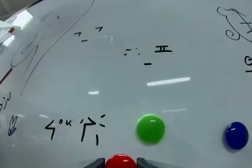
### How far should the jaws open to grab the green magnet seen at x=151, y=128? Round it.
I'd put it at 0.03 m.

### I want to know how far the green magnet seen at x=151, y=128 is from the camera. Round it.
0.12 m, roughly.

